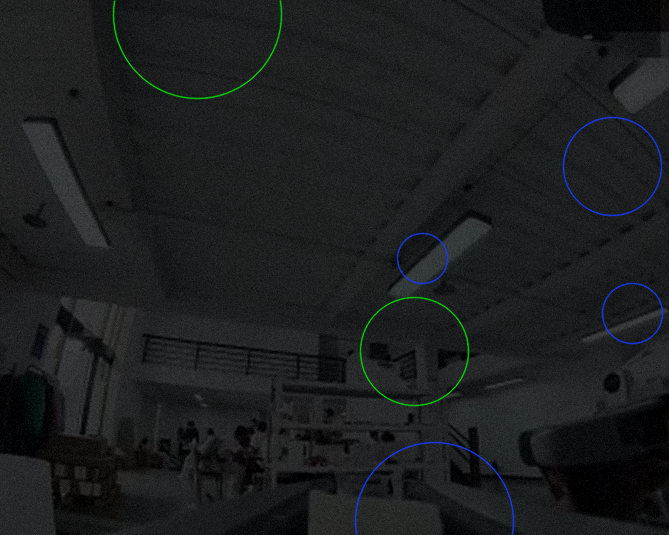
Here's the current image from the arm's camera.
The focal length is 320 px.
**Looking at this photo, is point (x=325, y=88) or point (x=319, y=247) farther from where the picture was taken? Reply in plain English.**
Point (x=319, y=247) is further away.

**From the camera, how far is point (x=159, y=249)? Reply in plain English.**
I'd say 2.94m.

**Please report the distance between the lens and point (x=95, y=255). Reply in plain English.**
Around 3.07m.

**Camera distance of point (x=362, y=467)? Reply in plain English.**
Maybe 2.84m.

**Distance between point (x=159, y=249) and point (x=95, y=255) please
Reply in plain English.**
I get 0.87m.

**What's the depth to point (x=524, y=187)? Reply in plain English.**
I'd estimate 2.09m.

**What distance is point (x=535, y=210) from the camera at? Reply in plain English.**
It's roughly 2.28m from the lens.

